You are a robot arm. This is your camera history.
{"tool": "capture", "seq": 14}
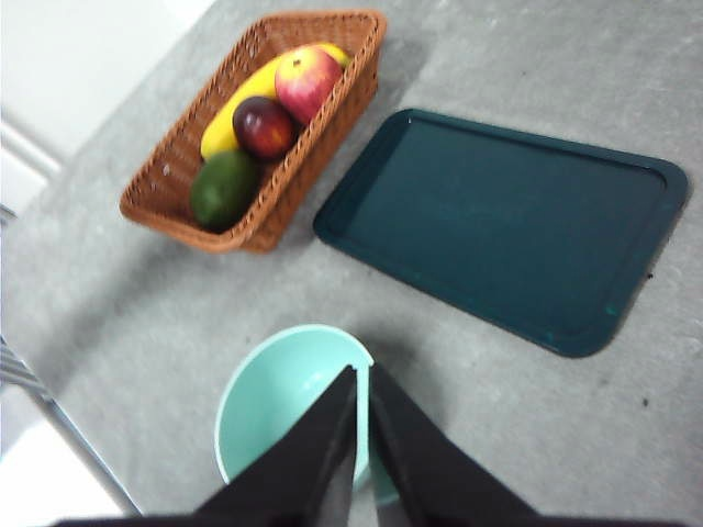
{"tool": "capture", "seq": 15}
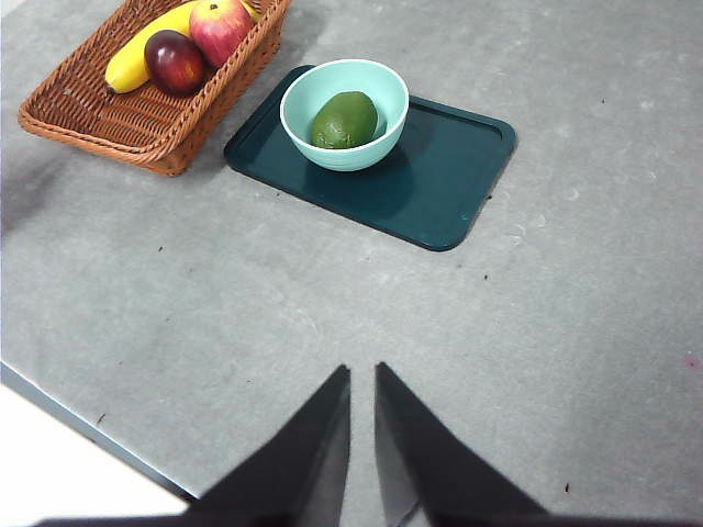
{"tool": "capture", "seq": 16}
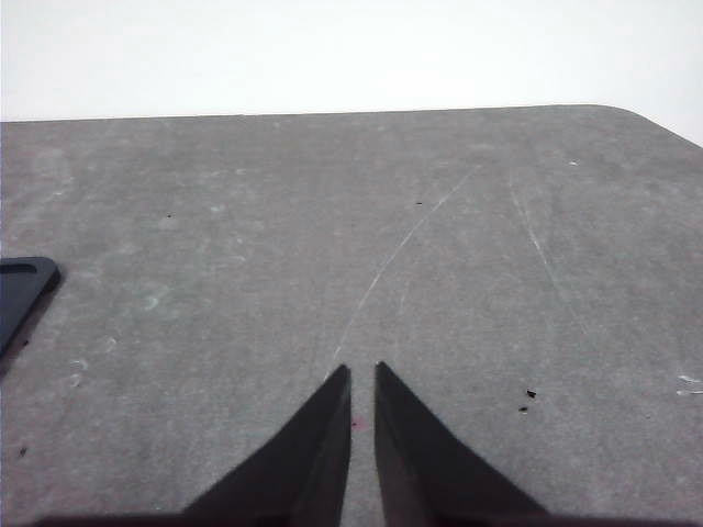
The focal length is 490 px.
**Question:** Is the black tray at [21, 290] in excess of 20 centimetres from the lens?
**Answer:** yes

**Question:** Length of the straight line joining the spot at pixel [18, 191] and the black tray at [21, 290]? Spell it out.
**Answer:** nineteen centimetres

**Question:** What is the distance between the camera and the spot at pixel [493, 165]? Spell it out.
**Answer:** fifty-four centimetres

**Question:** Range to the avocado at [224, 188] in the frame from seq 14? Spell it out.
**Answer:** forty-six centimetres

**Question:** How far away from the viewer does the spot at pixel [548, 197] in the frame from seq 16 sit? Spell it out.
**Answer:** forty-eight centimetres

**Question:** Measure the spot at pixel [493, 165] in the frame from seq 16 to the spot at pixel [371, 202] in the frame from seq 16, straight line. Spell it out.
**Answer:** seventeen centimetres

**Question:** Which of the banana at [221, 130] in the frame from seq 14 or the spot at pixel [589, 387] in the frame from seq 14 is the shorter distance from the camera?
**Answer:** the spot at pixel [589, 387] in the frame from seq 14

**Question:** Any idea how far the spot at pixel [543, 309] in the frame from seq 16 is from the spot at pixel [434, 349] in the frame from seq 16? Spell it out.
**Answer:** nine centimetres

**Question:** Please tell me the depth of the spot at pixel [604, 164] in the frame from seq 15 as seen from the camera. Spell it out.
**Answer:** forty-six centimetres

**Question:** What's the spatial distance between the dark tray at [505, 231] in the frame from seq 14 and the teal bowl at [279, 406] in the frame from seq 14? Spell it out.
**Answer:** twenty-two centimetres

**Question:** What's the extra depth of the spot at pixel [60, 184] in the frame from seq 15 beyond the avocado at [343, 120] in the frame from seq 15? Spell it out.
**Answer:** seven centimetres

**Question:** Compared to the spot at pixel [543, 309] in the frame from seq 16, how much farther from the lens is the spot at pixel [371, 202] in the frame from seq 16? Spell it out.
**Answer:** thirteen centimetres

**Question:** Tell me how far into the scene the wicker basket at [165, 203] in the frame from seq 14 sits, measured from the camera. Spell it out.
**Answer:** fifty-three centimetres

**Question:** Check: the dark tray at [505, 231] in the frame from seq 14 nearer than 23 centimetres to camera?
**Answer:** no

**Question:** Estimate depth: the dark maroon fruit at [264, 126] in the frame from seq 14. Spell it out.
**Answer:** forty-eight centimetres

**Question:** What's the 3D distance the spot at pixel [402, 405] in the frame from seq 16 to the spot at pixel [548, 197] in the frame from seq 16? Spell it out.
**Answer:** forty-three centimetres

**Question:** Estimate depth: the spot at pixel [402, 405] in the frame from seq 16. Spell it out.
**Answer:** ten centimetres

